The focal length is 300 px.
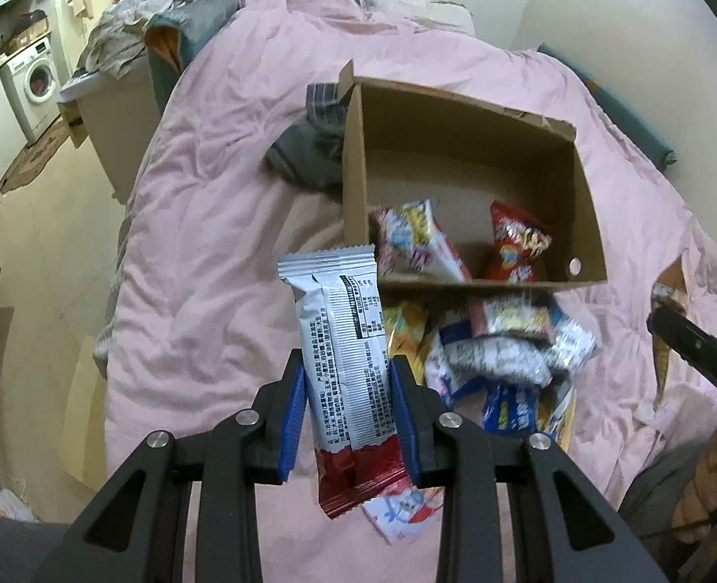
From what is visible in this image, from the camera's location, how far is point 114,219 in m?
0.834

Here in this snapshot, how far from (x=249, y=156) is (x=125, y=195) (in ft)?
2.468

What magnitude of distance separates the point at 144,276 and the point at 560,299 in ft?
1.600

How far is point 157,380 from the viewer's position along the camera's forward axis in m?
0.200

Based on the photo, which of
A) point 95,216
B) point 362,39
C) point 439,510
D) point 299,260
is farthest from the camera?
point 95,216

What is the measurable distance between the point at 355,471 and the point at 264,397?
0.146 ft

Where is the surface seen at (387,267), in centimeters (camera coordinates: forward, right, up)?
(26.0, 2.5, 2.1)

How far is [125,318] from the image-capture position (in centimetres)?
23.2

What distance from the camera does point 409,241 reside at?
25.2cm

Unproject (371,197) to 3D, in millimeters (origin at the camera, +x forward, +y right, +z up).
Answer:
(317, 14, 101)

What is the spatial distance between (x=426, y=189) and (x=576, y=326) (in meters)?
0.224

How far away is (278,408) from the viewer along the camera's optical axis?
80mm

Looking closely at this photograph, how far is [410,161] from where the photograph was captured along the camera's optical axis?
0.333 metres

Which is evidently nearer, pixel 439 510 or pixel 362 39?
pixel 439 510

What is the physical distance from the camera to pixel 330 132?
13.58 inches

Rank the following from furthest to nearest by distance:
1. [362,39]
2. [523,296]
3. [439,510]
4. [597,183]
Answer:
[362,39] → [597,183] → [523,296] → [439,510]

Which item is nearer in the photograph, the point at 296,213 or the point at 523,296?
the point at 523,296

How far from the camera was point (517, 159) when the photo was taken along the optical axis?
0.330 meters

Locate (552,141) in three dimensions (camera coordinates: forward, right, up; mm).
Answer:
(280, 238, 179)

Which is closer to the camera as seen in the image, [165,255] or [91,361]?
[165,255]

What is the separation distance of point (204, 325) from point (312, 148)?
0.773 ft

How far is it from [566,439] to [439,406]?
26.1cm

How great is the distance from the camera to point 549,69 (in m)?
0.764
